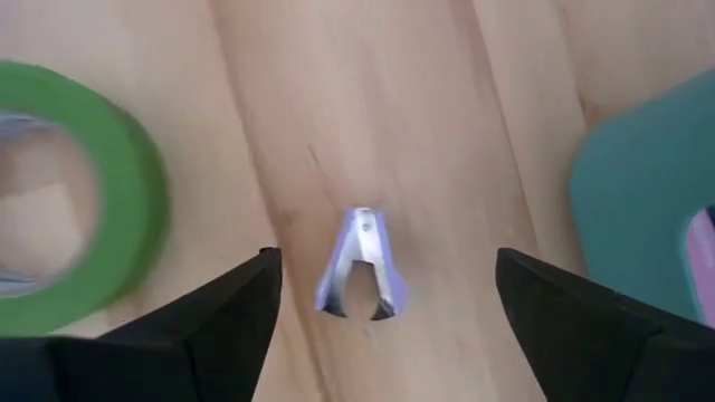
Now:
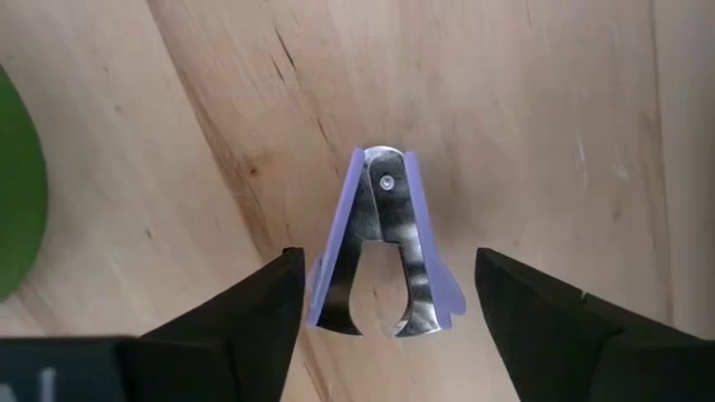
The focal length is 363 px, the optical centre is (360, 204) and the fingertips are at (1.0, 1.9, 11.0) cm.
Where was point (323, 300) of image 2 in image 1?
[326, 292]
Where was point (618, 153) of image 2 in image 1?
[505, 218]
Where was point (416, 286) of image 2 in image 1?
[382, 288]
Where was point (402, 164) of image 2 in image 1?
[374, 217]
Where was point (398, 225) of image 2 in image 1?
[371, 251]
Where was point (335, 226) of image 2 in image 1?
[335, 252]
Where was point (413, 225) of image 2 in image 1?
[380, 252]
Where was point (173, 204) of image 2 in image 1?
[239, 240]
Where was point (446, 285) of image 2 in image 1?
[400, 288]
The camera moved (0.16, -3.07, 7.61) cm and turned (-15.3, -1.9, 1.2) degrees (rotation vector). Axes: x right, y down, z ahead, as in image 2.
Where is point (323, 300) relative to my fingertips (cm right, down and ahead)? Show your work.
In image 1: (326, 292)
Lens distortion: small
Without the rotation = (326, 292) rotated by (15.3, 1.9, -1.2) degrees = (340, 194)
Disparity in y = 194 - 300 = -106 px
Pixels from centre = 194 - 204 = -10 px
Depth = (focal length * move down - pixels from centre * move ahead) / disparity = (363 * (-3.07) - (-10) * 7.61) / (-106) = (-1114.41 - (-76.1)) / (-106) = -1038.31 / (-106) = 9.8 cm
Right of the camera = (x - centre x) * depth / focal length = (323 - 360) * 9.8 / 363 = -1.0 cm
Down from the camera = (y - centre y) * depth / focal length = (300 - 204) * 9.8 / 363 = 2.6 cm
From the fingertips = (right, down, depth) - fingertips = (-1.0, 2.6, 9.8) - (1.0, 1.9, 11.0) = (-2.0, 0.7, -1.2) cm
Between the fingers? maybe
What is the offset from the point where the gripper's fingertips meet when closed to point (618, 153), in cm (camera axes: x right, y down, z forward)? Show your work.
In image 1: (505, 218)
Lens distortion: small
Without the rotation = (505, 218) rotated by (15.3, 1.9, -1.2) degrees = (523, 116)
Disparity in x = 523 - 618 = -95 px
Pixels from centre = 523 - 360 = 163 px
Depth = (focal length * move right - pixels from centre * move ahead) / disparity = (363 * 0.16 - 163 * 7.61) / (-95) = (58.08 - 1240.43) / (-95) = -1182.35 / (-95) = 12.4 cm
Right of the camera = (x - centre x) * depth / focal length = (618 - 360) * 12.4 / 363 = 8.8 cm
Down from the camera = (y - centre y) * depth / focal length = (153 - 204) * 12.4 / 363 = -1.7 cm
From the fingertips = (right, down, depth) - fingertips = (8.8, -1.7, 12.4) - (1.0, 1.9, 11.0) = (7.8, -3.6, 1.4) cm
Between the fingers? no
